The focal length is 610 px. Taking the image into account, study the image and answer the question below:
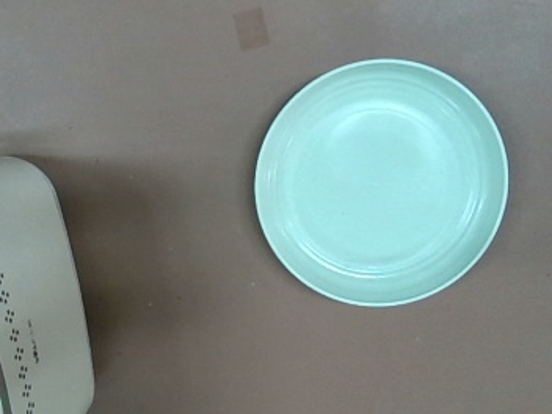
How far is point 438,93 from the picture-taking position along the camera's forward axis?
0.49 m

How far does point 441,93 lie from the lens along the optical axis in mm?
487

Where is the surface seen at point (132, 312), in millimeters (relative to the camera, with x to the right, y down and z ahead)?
(-128, 95, 535)

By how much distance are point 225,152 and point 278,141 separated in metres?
0.05

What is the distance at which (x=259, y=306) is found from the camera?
53.5 cm

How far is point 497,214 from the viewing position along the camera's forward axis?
500 mm

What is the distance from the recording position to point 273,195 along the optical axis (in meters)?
0.50

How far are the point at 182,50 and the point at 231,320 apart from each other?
23.5 centimetres

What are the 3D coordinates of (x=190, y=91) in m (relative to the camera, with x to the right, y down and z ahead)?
(-0.071, -0.095, 0.499)

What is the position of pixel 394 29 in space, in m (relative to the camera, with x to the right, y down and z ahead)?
(0.093, -0.142, 0.492)

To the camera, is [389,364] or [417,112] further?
[389,364]

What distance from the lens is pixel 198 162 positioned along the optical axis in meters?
0.51

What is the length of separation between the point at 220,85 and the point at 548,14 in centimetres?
26.4

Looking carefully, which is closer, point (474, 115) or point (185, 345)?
point (474, 115)

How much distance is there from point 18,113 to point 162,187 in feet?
0.45

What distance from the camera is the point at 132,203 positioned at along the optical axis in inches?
20.31

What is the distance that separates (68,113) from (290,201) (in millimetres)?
201

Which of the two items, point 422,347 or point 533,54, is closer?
point 533,54

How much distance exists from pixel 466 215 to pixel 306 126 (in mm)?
150

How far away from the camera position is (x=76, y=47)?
1.609ft

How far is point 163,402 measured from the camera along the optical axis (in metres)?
0.55
